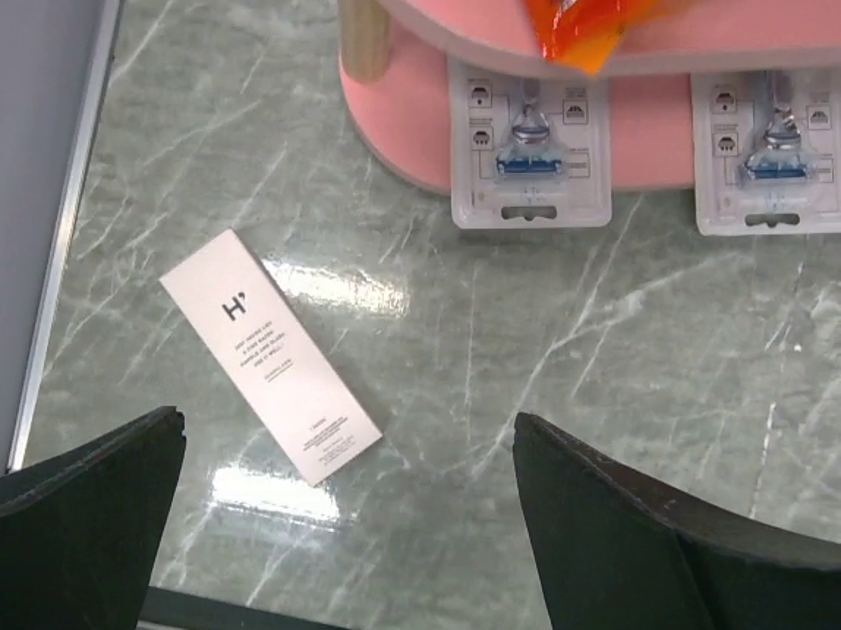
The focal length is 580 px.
Input: Would pulling the orange snack packet at (579,32) to the left bring it closer to the centre of the photo?
Output: yes
Input: If someone looks at a mirrored copy of this photo, which side, left or right, should they search for the orange snack packet at (579,32)?
Output: left
